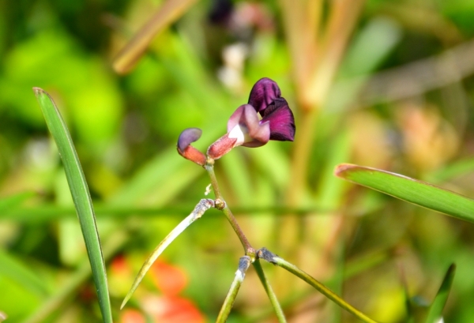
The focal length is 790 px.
Q1. camera to the purple flower at pixel (254, 125) distance pls
Give it in cm. Round it. Answer in JSON.
A1. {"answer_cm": 17}

Q2. camera to the dark purple petal at pixel (280, 121) distance pls
Give it in cm. Round it. Answer in JSON.
A2. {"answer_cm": 17}

Q3. camera to the flower stem at pixel (227, 210) distance pls
Give it in cm. Round it. Answer in JSON.
A3. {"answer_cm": 17}

Q4. camera to point (248, 131) distance pls
Give it in cm. Round it. Answer in JSON.
A4. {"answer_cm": 17}

Q5. camera to point (268, 131) distance pls
Give it in cm. Round it. Answer in JSON.
A5. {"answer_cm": 17}

Q6. camera to point (261, 135) distance pls
Give it in cm. Round it. Answer in JSON.
A6. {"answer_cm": 17}

Q7. what depth is point (405, 183) at
Give it in cm. Round it. Answer in JSON.
A7. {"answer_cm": 16}

